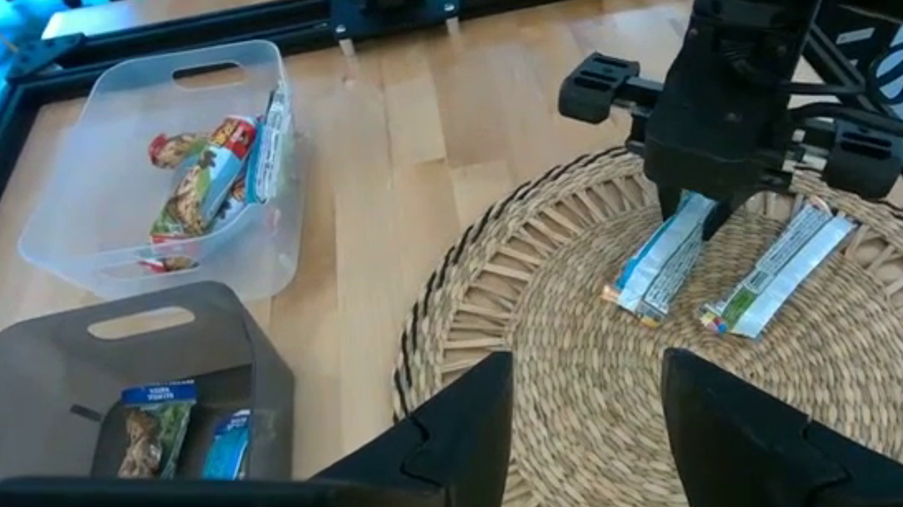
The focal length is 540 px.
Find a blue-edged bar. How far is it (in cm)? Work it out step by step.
Position in the image: (660, 263)
Opposite edges: (649, 240), (690, 270)
Apparent size = √((690 - 649)² + (270 - 240)²) = 51 px
Physical size ≈ 3.3 cm
Distance = focal length × physical size / apparent size = 540 × 3.3 / 51 = 34.9 cm
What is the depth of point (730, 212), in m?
0.329
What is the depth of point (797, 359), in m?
0.318
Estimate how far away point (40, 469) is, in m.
0.294
